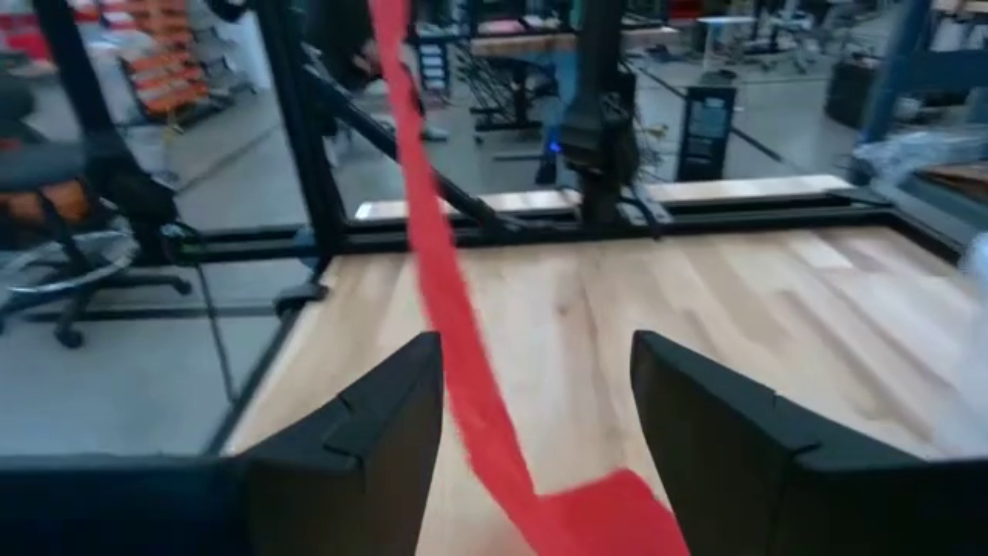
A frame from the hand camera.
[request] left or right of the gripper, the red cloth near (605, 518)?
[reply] right
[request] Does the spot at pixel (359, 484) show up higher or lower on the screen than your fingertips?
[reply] lower
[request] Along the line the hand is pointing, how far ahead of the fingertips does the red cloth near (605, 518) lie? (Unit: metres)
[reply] 0.150 m
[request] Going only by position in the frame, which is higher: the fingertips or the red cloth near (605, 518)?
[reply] the fingertips
